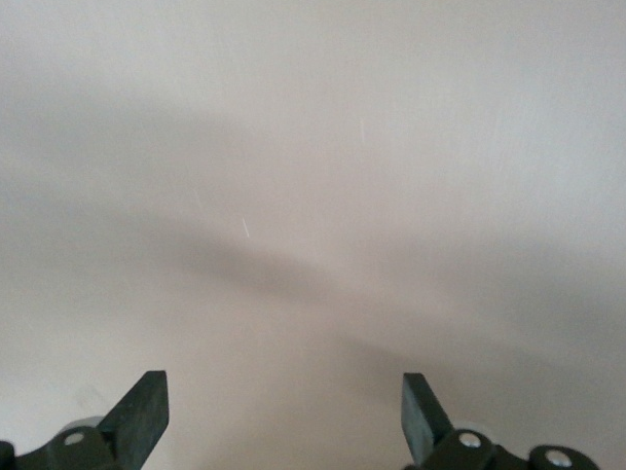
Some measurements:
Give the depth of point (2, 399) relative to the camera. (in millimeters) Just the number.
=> 296
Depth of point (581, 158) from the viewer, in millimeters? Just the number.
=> 242
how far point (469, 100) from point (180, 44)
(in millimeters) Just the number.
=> 172
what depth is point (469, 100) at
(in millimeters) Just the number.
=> 235
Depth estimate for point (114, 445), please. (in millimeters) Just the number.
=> 110
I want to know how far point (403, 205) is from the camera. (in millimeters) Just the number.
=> 251
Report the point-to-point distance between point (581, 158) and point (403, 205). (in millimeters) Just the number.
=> 110
